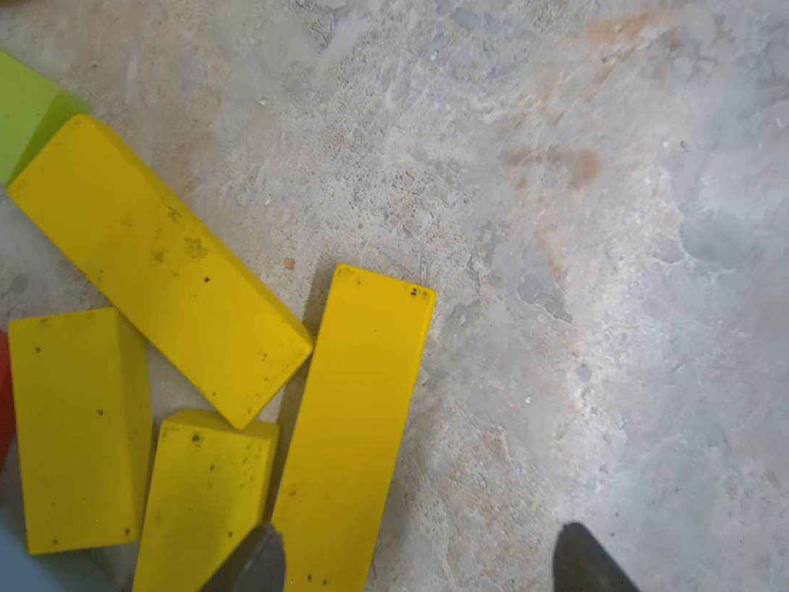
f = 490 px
### How long is the yellow block located at x=107, y=210 physically?
8.4 centimetres

